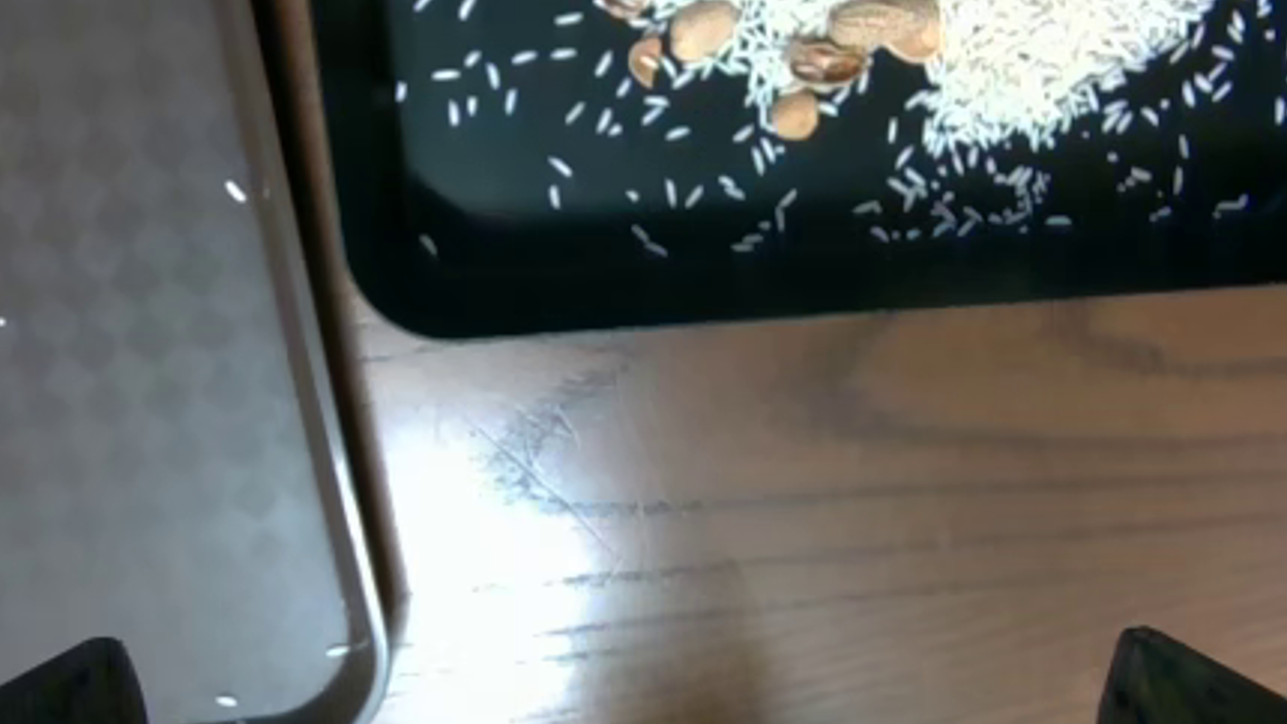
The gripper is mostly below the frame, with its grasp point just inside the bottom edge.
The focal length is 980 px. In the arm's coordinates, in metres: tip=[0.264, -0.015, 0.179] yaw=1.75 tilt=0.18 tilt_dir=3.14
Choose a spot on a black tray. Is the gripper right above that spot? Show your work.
Black tray: at (528, 267)
Where the gripper would land: (584, 350)
Gap right in the picture ≈ -0.015 m
Gap up in the picture ≈ 0.016 m
Picture right, in the arm's axes = (cos(yaw), sin(yaw)) = (cos(1.75), sin(1.75)) = (-0.178, 0.984)
Picture up, in the arm's axes = (-sin(yaw), cos(yaw)) = (-0.984, -0.178)
Move = gap right × picture right + gap up × picture up = -0.015 × (-0.178, 0.984) + 0.016 × (-0.984, -0.178) = (-0.013, -0.018) m
Target = tip + move = (0.264, -0.015) + (-0.013, -0.018) = (0.251, -0.033) m
Length of the move = √((-0.013)² + (-0.018)²) = 0.022 m
Lined up (within 0.02 m)? 0.022 ≥ 0.02, so no
